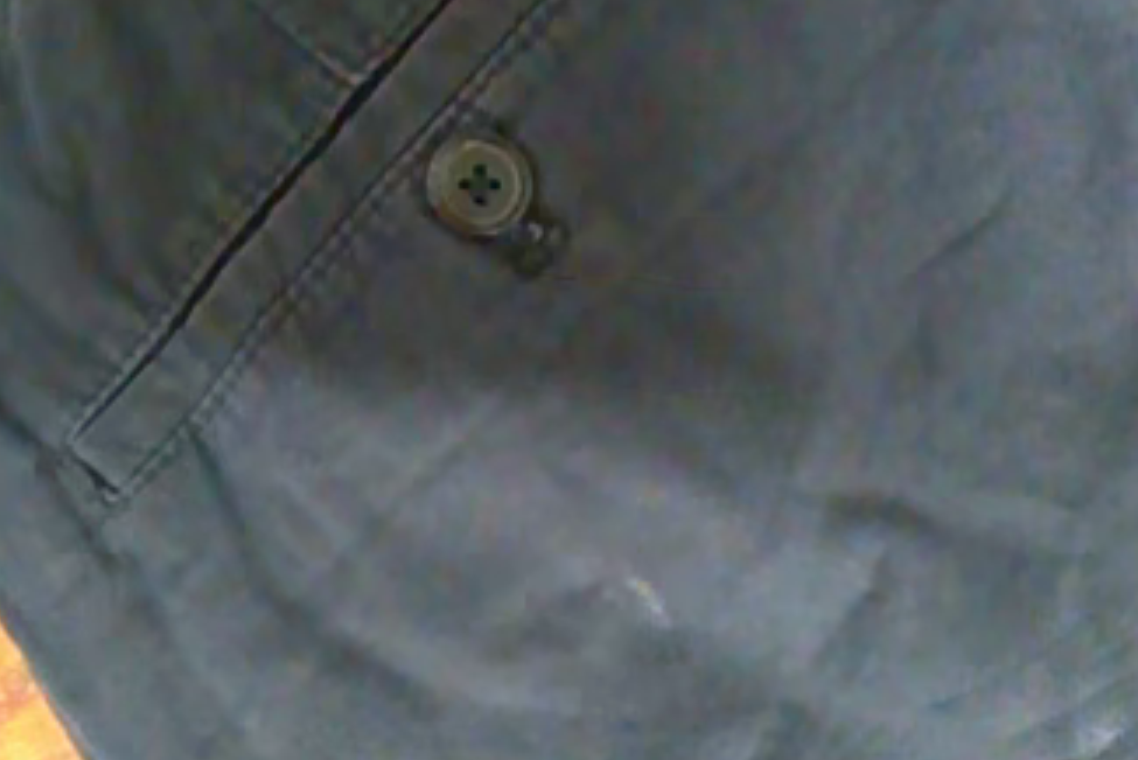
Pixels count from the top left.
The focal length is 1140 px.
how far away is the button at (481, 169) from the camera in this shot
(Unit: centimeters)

About 16.5 centimeters.

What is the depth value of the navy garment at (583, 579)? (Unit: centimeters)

About 16.7 centimeters from the camera.

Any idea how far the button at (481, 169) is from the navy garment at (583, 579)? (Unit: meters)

Straight line: 0.061 meters.

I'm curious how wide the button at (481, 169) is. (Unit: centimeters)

Probably around 1.5 centimeters.

